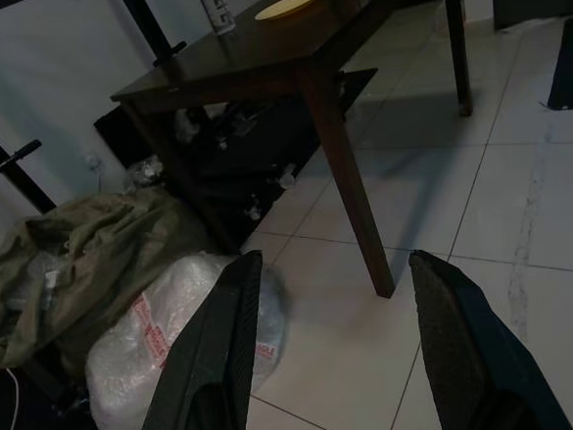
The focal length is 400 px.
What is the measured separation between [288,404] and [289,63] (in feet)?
2.721

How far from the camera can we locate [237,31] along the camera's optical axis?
3.807ft

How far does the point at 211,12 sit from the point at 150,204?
61.7 centimetres

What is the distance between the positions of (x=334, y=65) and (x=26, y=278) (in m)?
0.993

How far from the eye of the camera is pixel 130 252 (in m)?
1.085

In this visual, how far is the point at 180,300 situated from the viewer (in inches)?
40.37

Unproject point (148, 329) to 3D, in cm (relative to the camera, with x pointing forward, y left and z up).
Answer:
(106.7, 36.8, -30.5)

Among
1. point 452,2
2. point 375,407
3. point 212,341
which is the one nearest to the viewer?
point 212,341

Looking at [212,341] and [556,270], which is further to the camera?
[556,270]

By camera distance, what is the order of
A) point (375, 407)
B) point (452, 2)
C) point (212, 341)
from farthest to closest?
point (452, 2), point (375, 407), point (212, 341)

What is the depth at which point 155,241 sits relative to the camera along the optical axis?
113.3cm

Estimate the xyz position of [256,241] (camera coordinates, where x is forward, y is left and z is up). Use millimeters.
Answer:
(1570, 119, -103)

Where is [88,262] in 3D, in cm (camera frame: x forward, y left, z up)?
(101.0, 49.9, -12.1)

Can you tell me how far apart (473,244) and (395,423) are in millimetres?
534

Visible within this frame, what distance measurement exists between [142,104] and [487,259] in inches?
40.68

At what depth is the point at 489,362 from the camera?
0.230 ft

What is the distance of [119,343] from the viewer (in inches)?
42.79

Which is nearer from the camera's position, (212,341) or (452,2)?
(212,341)

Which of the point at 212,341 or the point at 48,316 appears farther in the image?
the point at 48,316

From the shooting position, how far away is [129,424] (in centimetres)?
98.3

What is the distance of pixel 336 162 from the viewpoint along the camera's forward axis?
86.8 cm

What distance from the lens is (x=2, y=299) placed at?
104.9 centimetres

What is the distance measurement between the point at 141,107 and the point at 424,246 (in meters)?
0.915
